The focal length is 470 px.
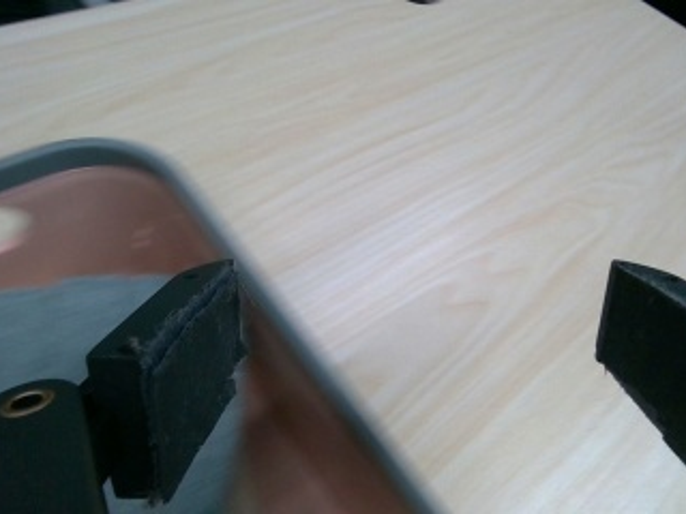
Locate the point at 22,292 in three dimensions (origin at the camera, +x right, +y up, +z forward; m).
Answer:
(-0.160, -0.018, 0.245)

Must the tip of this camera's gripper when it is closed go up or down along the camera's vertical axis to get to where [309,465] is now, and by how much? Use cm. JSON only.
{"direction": "down", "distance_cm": 8.8}

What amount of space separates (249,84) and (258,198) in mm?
107

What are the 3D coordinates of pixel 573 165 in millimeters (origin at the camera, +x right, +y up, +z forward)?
(176, 70, 342)

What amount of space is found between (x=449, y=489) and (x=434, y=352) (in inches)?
2.64

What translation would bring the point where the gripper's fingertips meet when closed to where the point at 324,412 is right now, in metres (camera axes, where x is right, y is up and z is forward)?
(-0.027, -0.068, 0.114)

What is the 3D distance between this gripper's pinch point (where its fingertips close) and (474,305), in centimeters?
16.6

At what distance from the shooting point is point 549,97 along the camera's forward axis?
1.260 feet

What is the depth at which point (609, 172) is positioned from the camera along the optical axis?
0.343 metres

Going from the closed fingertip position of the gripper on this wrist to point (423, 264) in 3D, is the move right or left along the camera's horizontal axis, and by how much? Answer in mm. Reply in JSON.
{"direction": "right", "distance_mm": 30}

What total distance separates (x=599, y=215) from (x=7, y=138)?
15.23 inches

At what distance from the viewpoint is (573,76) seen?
1.329ft

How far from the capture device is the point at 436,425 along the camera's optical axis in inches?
8.96

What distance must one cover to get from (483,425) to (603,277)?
134mm

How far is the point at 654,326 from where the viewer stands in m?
0.078

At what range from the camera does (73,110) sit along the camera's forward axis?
0.314 metres

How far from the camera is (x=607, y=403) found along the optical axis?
242 millimetres

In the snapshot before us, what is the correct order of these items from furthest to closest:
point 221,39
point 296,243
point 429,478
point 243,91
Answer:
point 221,39 → point 243,91 → point 296,243 → point 429,478

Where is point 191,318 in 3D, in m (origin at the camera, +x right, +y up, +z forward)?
(-0.024, -0.010, 0.078)

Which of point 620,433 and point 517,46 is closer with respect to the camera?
point 620,433

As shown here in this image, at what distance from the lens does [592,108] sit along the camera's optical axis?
1.263ft

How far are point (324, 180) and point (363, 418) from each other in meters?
0.152

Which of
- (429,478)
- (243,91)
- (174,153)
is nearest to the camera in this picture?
(429,478)

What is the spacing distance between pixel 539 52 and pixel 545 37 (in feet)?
0.096

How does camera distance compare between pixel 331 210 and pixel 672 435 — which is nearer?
pixel 672 435

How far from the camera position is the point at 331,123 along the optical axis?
0.335 metres

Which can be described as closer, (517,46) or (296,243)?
(296,243)
